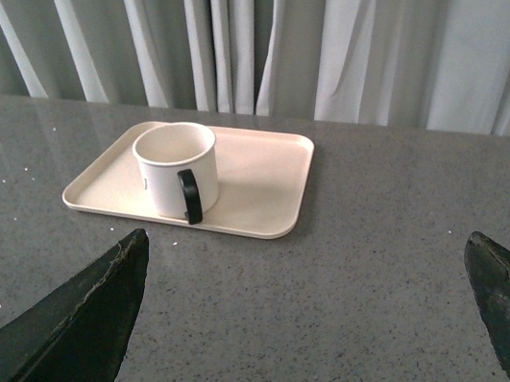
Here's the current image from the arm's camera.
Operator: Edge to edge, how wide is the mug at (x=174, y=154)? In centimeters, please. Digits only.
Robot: 8.4
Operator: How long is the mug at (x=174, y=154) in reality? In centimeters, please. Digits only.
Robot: 11.9
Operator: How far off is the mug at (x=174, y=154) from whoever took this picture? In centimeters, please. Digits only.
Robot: 49.3
